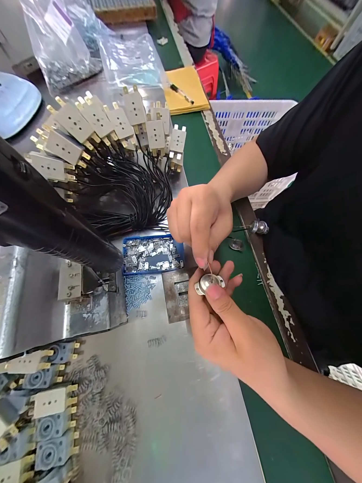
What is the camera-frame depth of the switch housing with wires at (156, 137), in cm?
25.7
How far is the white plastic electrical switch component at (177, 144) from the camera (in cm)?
29.9
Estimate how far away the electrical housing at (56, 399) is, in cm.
21.7
